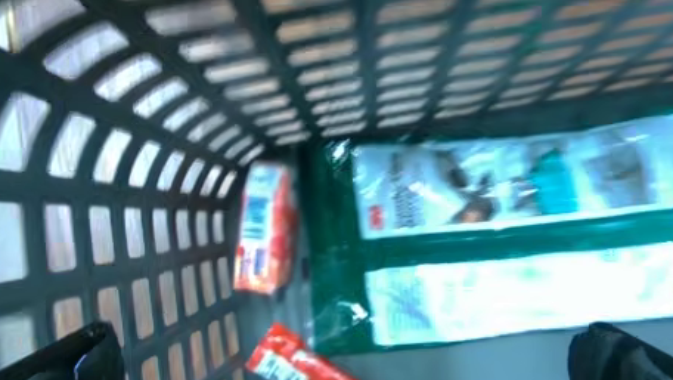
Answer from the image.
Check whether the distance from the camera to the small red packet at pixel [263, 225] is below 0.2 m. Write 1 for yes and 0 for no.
0
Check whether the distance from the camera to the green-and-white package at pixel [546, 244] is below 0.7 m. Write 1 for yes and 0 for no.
1
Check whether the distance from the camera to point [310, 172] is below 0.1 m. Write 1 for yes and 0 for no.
0
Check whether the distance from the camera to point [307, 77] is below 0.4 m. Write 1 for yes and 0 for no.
1
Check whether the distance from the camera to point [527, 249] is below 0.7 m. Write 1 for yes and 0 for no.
1
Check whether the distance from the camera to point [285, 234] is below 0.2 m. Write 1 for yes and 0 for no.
0
